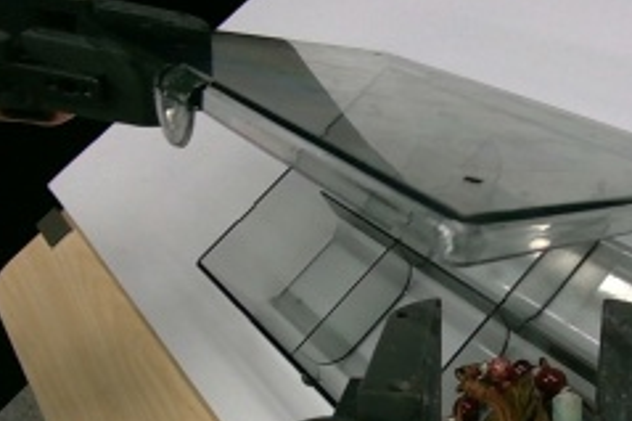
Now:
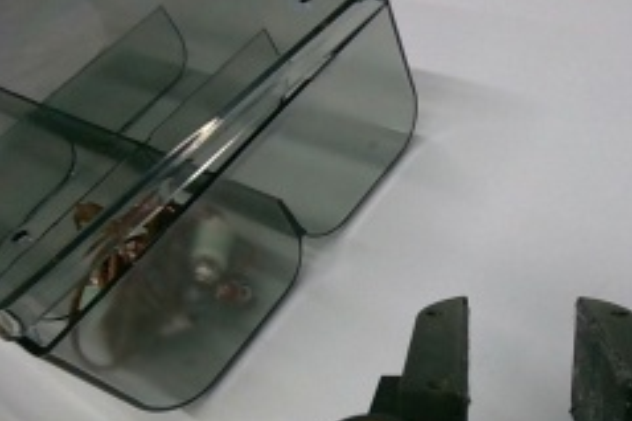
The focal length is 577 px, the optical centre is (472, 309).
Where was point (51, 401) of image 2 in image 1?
out of view
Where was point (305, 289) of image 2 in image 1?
out of view
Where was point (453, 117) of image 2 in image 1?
out of view
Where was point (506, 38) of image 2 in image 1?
out of view
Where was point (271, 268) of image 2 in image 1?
out of view
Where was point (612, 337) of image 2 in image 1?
on the gripper
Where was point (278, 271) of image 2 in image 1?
out of view
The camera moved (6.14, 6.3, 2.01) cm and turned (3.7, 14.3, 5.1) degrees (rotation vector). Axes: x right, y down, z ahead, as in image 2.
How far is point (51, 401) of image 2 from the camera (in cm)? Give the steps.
Match in image 1: out of view, so can't triangulate
Depth ≈ 16.4 cm
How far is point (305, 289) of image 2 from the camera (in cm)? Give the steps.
Match in image 1: out of view, so can't triangulate
Depth ≈ 16.8 cm
